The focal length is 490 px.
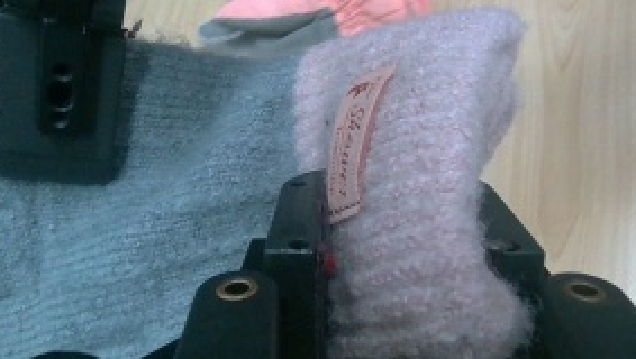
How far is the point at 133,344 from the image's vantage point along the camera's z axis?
10.7 cm

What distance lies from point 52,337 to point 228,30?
1.114ft

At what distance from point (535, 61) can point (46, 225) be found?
1.025 ft

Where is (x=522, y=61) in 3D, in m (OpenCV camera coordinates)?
(0.140, -0.081, 0.331)

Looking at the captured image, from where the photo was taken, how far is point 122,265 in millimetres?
110

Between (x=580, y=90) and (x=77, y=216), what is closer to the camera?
(x=77, y=216)

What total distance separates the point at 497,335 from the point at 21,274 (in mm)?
105

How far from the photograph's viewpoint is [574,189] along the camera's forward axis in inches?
11.18

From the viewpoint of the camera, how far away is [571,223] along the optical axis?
0.911 feet

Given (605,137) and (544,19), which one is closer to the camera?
(605,137)

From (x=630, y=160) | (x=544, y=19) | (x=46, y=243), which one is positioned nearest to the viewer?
(x=46, y=243)

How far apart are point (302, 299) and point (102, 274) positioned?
2.30 inches

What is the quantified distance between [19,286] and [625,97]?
323mm

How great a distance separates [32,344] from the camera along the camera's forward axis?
112mm

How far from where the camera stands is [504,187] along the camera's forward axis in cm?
30.4

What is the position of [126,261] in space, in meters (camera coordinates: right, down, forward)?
(-0.043, 0.018, 0.110)

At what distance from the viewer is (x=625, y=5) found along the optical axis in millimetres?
315

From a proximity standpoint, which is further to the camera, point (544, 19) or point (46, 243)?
point (544, 19)

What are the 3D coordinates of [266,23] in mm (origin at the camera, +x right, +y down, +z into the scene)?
(-40, -123, 390)

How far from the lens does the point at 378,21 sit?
34.8 cm

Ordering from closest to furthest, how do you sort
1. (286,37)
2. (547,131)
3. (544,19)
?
1. (547,131)
2. (544,19)
3. (286,37)

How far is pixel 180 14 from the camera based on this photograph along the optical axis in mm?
520
